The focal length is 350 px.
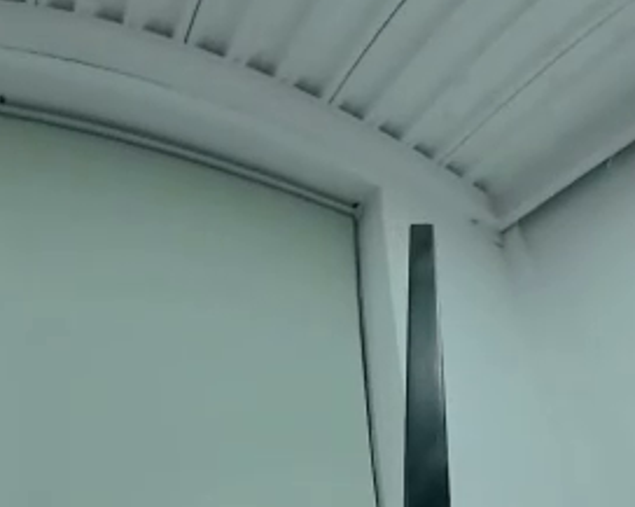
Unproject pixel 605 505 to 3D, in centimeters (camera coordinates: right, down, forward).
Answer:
(131.8, 115.4, 100.3)

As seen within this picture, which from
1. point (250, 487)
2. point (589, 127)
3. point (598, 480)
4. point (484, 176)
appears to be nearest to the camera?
point (250, 487)

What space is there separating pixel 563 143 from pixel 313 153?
1406 mm

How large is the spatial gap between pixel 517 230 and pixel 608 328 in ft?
2.952

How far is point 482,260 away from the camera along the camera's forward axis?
6.224ft

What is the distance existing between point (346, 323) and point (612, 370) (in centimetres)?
134.1

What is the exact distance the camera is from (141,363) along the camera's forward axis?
103.7 cm

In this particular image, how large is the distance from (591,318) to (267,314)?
1.605 m

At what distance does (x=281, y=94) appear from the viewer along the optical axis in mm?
1681

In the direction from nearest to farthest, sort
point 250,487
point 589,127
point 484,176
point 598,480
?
1. point 250,487
2. point 598,480
3. point 589,127
4. point 484,176

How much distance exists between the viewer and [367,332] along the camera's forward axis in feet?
4.756

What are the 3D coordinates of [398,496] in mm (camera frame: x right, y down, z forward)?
(241, 823, 993)

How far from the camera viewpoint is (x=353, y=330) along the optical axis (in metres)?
1.449

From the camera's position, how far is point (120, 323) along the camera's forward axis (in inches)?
42.58

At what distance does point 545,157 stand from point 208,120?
5.858ft

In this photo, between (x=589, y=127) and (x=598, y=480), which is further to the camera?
(x=589, y=127)

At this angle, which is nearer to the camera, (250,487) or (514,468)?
(250,487)

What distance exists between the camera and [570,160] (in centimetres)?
166.5

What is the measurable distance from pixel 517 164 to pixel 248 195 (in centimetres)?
153.7

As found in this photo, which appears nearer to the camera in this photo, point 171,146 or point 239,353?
point 239,353

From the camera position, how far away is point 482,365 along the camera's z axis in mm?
1401

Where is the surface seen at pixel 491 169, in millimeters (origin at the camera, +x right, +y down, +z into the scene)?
(1021, -553, 1999)

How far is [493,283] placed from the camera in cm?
182.7
